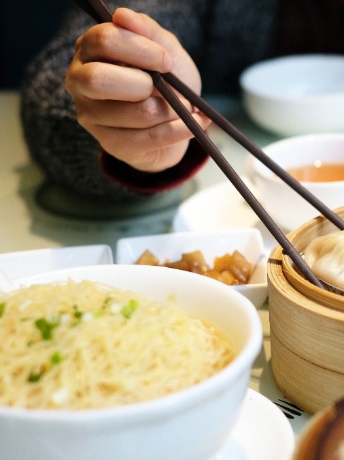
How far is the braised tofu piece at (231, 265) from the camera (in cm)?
79.0
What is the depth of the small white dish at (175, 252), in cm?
81.7
